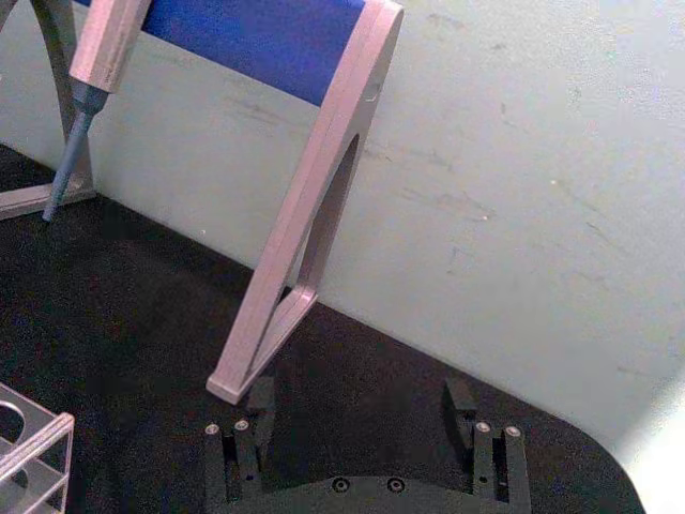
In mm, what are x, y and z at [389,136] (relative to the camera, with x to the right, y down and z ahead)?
(44, -109, 381)

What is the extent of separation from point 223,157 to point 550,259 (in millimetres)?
334

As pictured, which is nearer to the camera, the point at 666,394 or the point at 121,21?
the point at 121,21

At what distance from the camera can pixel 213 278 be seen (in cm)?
42.1

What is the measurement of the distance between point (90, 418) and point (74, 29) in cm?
32.7

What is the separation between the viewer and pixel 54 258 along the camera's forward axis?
0.365 metres

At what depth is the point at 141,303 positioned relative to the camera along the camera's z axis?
35.5 cm

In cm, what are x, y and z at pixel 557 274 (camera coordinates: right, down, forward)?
(19.8, 1.6, 38.3)

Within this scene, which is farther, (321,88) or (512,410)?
(512,410)

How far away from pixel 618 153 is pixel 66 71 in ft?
1.579

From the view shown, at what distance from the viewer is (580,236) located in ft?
1.201

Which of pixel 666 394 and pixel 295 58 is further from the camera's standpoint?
pixel 666 394

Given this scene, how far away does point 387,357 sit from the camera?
1.339 feet

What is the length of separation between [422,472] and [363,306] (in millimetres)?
179

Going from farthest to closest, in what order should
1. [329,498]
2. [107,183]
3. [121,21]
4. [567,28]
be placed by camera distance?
[107,183] > [567,28] > [121,21] > [329,498]

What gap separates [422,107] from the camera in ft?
1.199

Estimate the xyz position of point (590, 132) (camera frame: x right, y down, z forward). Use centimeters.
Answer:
(20.3, -10.1, 33.8)

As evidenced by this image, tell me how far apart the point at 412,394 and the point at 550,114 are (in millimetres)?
264

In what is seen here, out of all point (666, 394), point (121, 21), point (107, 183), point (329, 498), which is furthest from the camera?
point (107, 183)

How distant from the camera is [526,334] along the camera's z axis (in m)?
0.409

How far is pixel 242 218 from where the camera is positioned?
1.494ft

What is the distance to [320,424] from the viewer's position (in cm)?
31.1

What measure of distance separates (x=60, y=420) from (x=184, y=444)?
0.350ft
